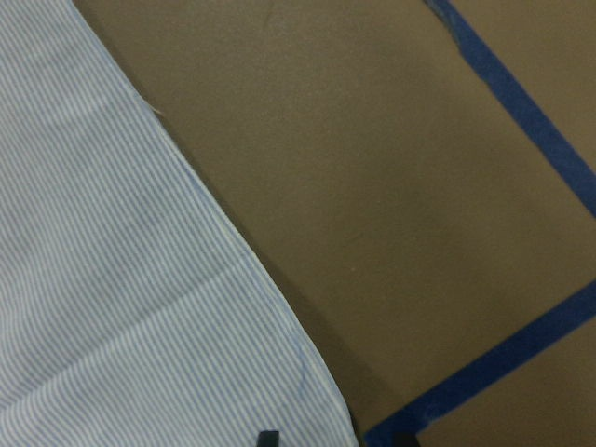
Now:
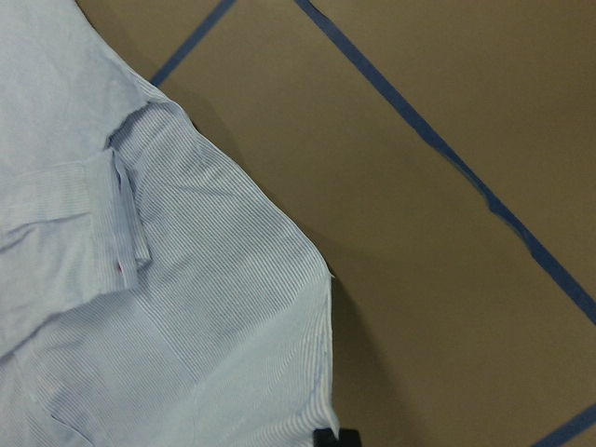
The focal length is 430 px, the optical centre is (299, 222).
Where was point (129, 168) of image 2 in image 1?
out of view
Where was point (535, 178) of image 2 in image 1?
out of view
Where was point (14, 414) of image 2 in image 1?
out of view
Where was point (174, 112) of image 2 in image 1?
out of view
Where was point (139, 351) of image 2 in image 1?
out of view
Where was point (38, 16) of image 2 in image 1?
out of view
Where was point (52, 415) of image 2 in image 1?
out of view
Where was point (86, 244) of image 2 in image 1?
out of view
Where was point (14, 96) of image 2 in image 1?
out of view
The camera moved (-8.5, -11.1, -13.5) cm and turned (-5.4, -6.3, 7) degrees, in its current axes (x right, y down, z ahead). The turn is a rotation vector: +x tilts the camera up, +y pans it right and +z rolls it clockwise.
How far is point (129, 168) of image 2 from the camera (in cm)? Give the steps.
In image 1: out of view, so can't triangulate
Depth by eye ≈ 36.4 cm
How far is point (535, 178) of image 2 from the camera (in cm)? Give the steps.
In image 1: out of view, so can't triangulate
Depth by eye ≈ 29.0 cm
